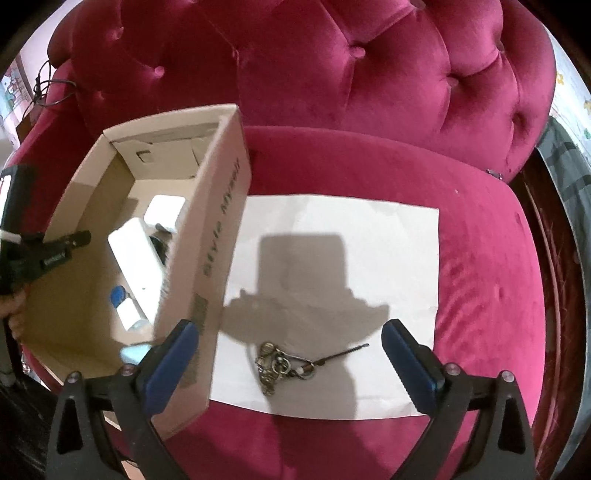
Operator: Please tell me the depth of the paper sheet located at (388, 240) as seen from the camera. Use centimeters.
Robot: 25.4 cm.
Operator: Find the distance between the spot at (439, 367) and the camera. Use centimeters.
Robot: 6.5 cm.
Operator: which one is more distant the spot at (152, 125) or the spot at (422, 218)
Robot: The spot at (422, 218).
Operator: Give me the depth of the metal keychain located at (282, 366). Use centimeters.
Robot: 20.6 cm.
Operator: So how far away from us is the spot at (272, 142) in this picture? Use centimeters.
Robot: 33.0 cm.
Operator: Looking at this photo, what's the depth of the spot at (231, 277)? Use centimeters.
Robot: 24.5 cm.
Operator: Estimate the distance that separates the paper sheet located at (388, 240) and the metal keychain located at (282, 366). Use centimeters.
Robot: 18.4 cm.
Operator: depth from camera for the spot at (279, 323)
Use centimeters.
Robot: 22.6 cm.
